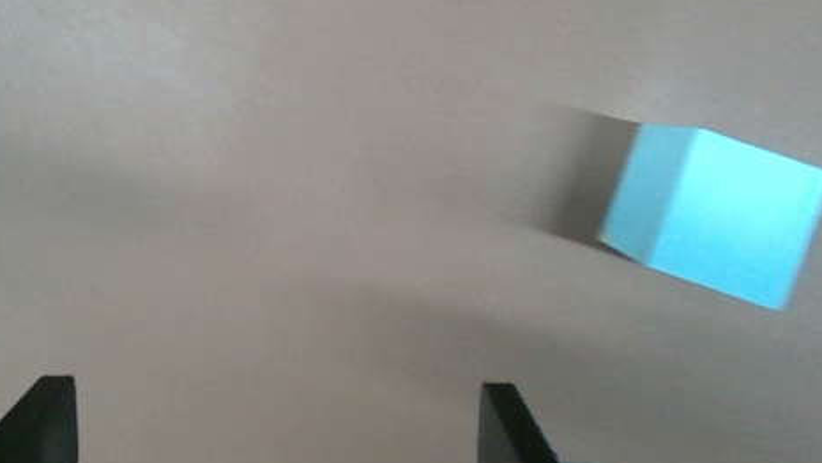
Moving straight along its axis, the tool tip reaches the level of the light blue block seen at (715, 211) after 12.0 cm.
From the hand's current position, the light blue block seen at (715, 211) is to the right.
